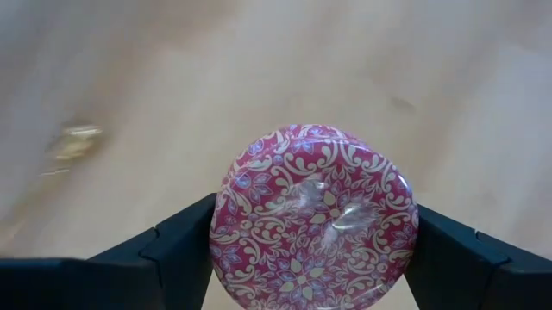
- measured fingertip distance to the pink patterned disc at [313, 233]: 1.0 in
